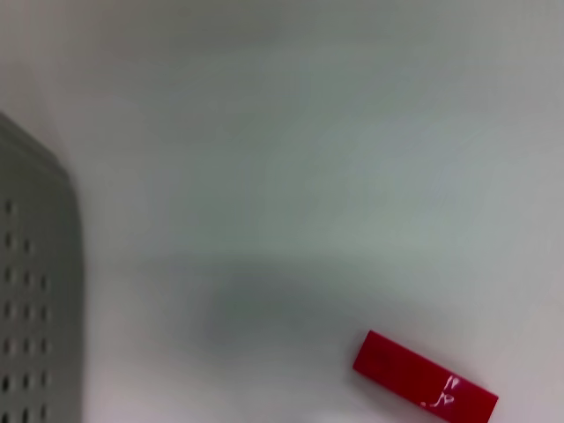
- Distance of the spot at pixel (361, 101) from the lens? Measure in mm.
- 222 mm
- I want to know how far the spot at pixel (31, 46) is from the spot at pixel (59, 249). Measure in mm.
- 107 mm
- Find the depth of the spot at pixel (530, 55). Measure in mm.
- 218 mm
